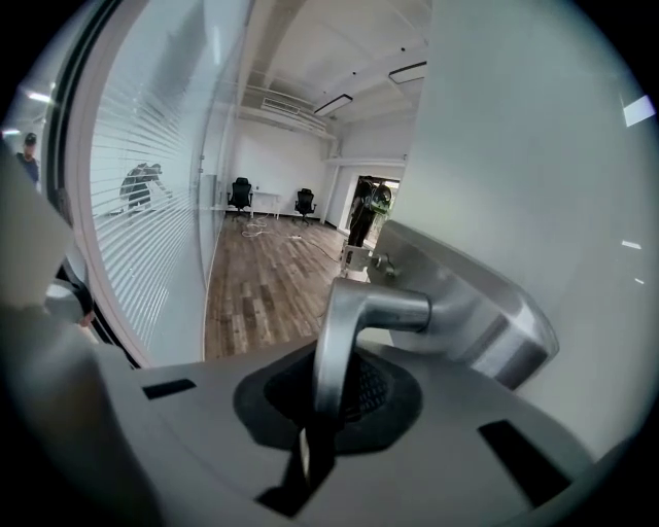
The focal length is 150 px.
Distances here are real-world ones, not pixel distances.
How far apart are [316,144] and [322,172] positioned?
1.015 metres

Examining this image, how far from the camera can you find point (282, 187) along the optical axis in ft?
15.866

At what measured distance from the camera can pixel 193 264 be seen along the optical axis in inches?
39.50

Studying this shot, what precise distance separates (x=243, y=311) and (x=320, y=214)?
502.7cm

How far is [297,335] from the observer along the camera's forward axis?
1.242m

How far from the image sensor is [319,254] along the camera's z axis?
297.7 cm

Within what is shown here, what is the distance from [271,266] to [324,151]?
4845 mm

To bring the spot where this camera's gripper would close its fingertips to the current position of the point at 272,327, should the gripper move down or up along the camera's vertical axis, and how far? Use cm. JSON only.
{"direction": "down", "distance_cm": 54.3}

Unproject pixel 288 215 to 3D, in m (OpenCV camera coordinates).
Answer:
(-1.460, -1.649, 5.442)

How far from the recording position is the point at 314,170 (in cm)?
501.9

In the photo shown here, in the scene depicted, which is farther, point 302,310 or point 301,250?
point 301,250

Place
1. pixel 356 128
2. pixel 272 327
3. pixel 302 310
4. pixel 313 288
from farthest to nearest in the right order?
pixel 356 128
pixel 313 288
pixel 302 310
pixel 272 327

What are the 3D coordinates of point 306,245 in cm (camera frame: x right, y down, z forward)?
(-48.0, -32.3, 328.6)

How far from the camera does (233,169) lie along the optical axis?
154.82 inches

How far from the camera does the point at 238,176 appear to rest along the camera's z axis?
409.1cm

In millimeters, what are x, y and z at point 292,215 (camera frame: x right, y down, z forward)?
(-1315, -1657, 5486)

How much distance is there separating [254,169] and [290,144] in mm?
1449

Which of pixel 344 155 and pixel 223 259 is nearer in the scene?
pixel 223 259

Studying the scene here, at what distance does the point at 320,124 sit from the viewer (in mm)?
3956

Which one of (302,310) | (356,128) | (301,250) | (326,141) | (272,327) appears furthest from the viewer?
(326,141)

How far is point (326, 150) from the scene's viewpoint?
4.878 m

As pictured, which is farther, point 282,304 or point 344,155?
point 344,155

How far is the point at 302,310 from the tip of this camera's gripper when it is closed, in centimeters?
154.0

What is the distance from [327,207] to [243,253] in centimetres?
389.4

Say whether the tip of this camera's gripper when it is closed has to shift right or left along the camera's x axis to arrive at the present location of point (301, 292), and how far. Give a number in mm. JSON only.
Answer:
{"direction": "left", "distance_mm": 322}

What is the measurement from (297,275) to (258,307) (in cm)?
78.8

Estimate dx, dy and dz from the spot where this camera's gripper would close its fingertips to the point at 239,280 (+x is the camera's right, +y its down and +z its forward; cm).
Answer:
(-108.4, 19.3, 162.0)
